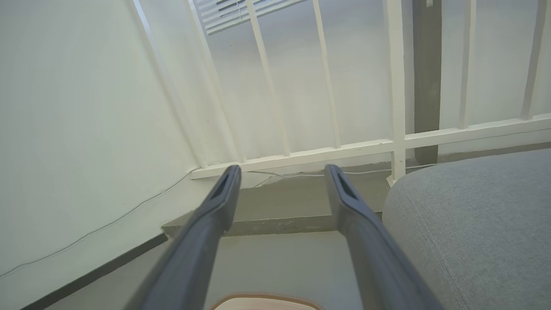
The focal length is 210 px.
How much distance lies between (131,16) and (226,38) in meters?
0.348

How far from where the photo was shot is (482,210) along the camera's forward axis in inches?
10.85

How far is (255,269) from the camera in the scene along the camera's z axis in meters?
0.687

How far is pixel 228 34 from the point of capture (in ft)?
2.920

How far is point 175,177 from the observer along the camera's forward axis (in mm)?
918

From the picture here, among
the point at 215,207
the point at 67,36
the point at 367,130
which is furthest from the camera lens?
the point at 367,130

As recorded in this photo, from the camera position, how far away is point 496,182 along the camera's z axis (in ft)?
1.002

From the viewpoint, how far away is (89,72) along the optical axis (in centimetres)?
69.7

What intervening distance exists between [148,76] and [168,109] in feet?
0.453

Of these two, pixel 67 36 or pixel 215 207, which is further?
pixel 67 36

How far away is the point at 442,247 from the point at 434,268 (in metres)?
0.031

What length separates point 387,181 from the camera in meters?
0.802

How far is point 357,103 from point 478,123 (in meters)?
0.414

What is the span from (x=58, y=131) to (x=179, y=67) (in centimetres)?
47.0

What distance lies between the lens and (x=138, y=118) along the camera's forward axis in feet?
2.630

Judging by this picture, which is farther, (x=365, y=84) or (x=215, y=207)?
(x=365, y=84)

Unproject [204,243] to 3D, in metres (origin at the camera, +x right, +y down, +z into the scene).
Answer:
(-0.023, 0.029, 0.069)

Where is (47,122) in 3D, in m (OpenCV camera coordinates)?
(-0.749, -0.110, 0.660)

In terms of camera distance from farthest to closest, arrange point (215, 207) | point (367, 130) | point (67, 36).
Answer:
point (367, 130) → point (67, 36) → point (215, 207)

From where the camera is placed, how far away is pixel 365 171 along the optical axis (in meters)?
0.909

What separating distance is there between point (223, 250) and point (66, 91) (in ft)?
2.541

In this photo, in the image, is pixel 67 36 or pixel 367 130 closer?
pixel 67 36

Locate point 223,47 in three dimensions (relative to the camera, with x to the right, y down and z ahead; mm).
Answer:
(-225, -474, 916)
